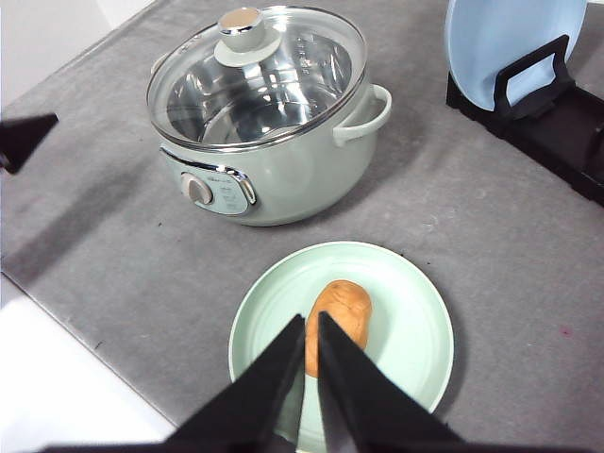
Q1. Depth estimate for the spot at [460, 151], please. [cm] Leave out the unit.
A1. 51.5

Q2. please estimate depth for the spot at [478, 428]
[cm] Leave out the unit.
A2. 34.0

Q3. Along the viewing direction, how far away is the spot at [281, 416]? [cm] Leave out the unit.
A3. 7.7

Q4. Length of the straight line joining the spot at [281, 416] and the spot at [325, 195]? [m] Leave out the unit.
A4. 0.378

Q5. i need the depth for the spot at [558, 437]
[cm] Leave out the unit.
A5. 32.6

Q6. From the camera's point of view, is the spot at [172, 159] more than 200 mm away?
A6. yes

